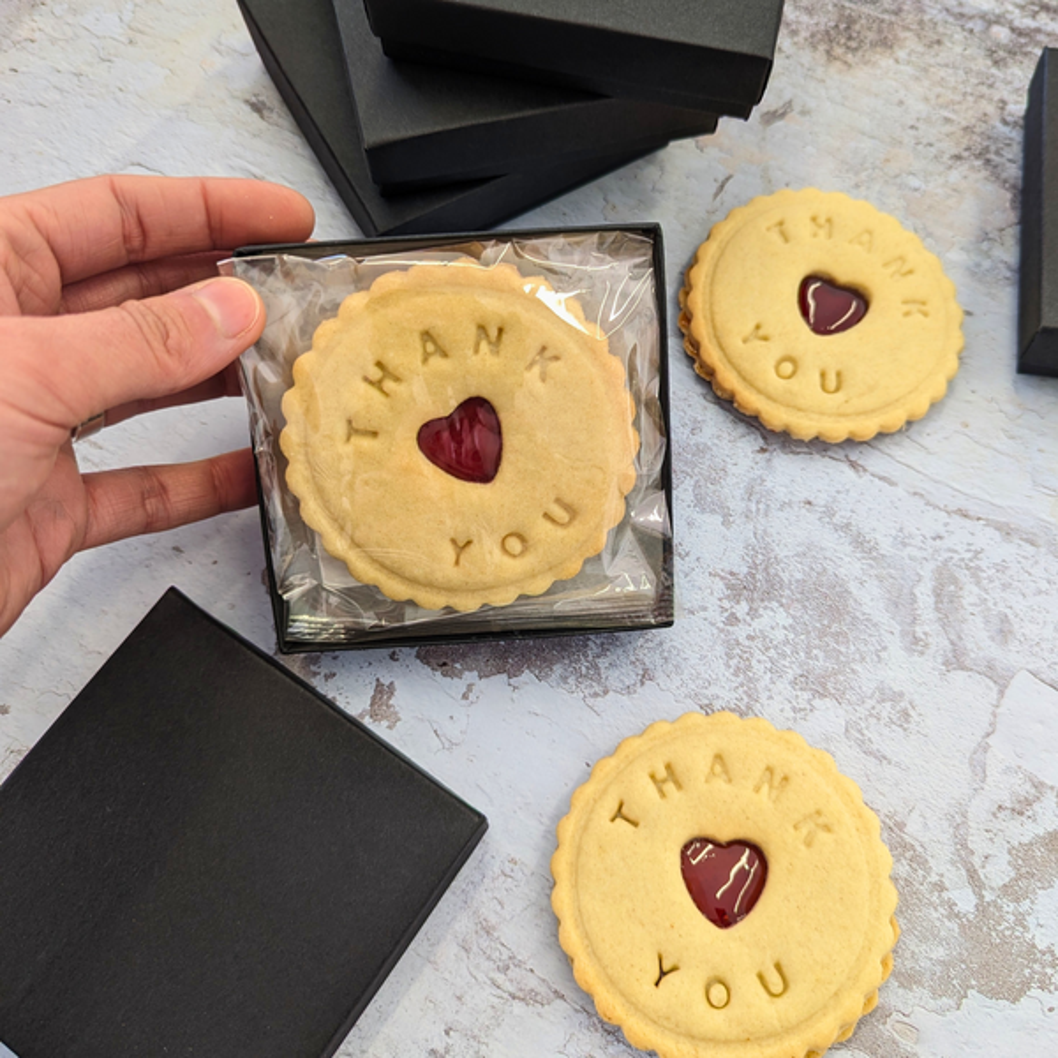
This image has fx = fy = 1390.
<question>will need to grip the red jam heart seen at (723, 879), how wide is it
In mm, please. Answer in JSON.</question>
<answer>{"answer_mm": 18}</answer>
<question>For my lab report, what is the width of the clear cellophane wrapper (mm)? Answer in JSON.</question>
<answer>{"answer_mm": 89}</answer>
<question>need width of the biscuit held in hand seen at (461, 436)
In mm, please. Answer in JSON.</question>
<answer>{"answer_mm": 74}</answer>
